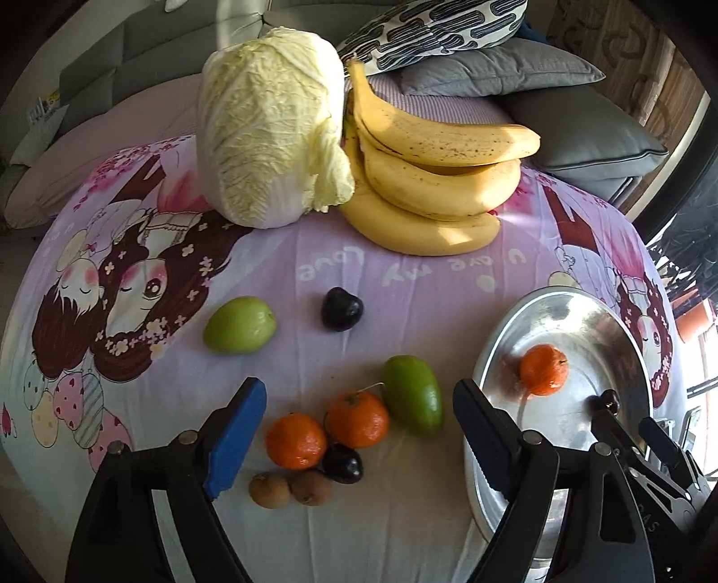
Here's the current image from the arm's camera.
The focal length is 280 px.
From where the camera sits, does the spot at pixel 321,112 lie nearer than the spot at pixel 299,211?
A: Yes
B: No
A

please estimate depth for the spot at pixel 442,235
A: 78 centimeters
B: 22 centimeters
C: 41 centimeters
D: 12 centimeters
B

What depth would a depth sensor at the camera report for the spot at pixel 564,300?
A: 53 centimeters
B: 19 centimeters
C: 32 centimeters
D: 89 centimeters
B

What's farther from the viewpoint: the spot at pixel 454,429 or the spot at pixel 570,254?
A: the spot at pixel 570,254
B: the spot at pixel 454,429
A

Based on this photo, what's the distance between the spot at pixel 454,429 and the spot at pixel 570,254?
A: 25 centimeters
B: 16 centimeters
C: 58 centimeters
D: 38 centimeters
A

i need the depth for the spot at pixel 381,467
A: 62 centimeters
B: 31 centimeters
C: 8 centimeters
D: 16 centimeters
D

